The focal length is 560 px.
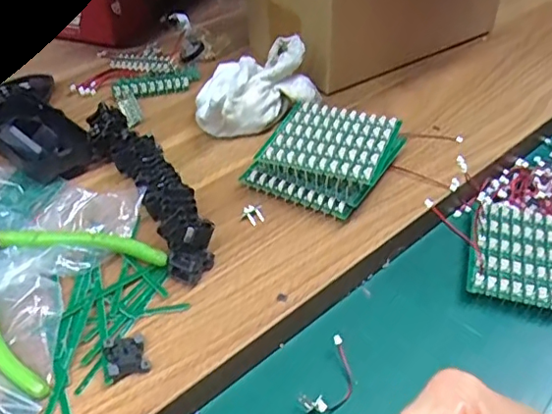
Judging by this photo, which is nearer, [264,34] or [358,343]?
[358,343]

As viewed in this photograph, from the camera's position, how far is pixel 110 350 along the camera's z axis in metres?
0.288

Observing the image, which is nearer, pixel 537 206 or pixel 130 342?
pixel 130 342

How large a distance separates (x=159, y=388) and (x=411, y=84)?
1.138 ft

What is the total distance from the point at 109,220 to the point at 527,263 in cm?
27.5

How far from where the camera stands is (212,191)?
399 millimetres

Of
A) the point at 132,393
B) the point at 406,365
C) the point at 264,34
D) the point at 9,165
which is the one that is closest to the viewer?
the point at 132,393

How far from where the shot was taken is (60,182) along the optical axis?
0.391m

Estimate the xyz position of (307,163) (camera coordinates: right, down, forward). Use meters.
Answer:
(0.021, -0.028, 0.365)

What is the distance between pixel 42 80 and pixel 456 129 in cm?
36.5

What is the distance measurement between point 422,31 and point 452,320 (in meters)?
0.443

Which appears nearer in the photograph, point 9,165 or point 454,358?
point 454,358

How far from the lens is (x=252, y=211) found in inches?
14.75

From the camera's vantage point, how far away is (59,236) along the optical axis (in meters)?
0.343

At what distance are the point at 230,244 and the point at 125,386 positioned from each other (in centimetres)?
11.1

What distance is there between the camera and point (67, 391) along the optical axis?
10.95 inches

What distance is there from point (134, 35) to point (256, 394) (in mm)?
420

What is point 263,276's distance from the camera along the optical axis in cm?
33.6

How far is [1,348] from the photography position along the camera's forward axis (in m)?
0.289

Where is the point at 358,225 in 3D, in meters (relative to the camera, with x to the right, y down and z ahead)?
(0.054, 0.012, 0.369)

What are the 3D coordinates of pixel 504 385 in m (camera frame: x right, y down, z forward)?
(0.129, 0.101, 0.317)

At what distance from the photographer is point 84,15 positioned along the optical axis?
558 mm

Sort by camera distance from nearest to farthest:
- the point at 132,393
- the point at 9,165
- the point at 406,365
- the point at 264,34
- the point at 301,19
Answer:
the point at 132,393
the point at 406,365
the point at 9,165
the point at 301,19
the point at 264,34
